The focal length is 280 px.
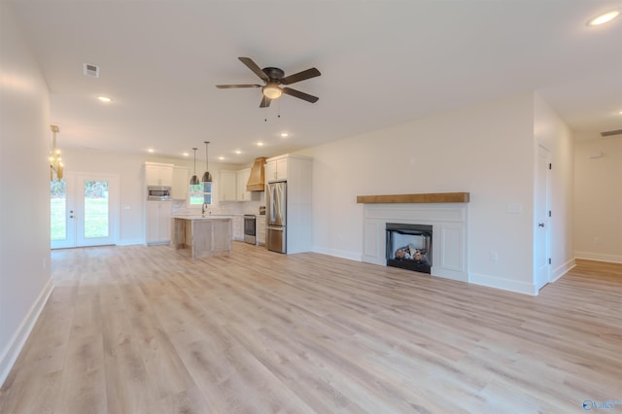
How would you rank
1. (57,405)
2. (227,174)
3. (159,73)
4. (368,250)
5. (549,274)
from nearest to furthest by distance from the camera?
(57,405)
(159,73)
(549,274)
(368,250)
(227,174)

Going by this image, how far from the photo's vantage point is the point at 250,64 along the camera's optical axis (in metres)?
2.65

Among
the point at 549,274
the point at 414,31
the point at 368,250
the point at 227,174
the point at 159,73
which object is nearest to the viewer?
the point at 414,31

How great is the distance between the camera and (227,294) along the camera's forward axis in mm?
3674

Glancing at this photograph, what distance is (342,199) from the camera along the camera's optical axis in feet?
21.4

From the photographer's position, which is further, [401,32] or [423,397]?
[401,32]

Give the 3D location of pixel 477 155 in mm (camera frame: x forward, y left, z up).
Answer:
(4273, -2572, 802)

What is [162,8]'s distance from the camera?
87.1 inches

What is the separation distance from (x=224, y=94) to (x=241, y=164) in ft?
22.1

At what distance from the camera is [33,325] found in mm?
2691

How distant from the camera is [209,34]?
255cm

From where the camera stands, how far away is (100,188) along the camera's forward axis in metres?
8.02

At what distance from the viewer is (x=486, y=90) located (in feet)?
12.3

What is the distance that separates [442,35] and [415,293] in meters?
3.02

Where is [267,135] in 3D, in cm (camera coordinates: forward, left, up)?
(617, 96, 159)

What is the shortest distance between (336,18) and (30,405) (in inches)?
134

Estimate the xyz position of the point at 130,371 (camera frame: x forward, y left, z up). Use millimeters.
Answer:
(1960, 1276, -1166)

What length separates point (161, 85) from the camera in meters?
3.58

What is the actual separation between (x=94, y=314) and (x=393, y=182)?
16.2 feet

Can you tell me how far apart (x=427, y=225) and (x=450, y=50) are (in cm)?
289

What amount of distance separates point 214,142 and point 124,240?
173 inches

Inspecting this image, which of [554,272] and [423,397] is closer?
[423,397]

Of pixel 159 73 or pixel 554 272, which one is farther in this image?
pixel 554 272
